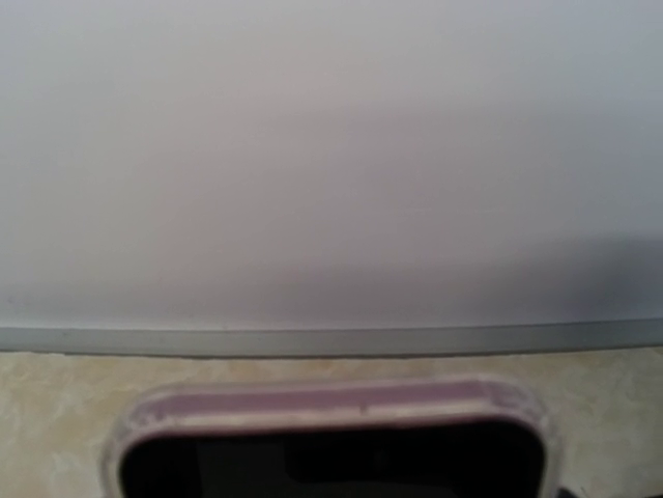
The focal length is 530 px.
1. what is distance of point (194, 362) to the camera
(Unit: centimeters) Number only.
30.0
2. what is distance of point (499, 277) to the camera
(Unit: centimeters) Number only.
30.0
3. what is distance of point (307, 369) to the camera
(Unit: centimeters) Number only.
29.2
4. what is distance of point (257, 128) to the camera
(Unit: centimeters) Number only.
24.6
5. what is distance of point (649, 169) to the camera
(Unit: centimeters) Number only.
24.9
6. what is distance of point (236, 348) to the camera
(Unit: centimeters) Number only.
31.2
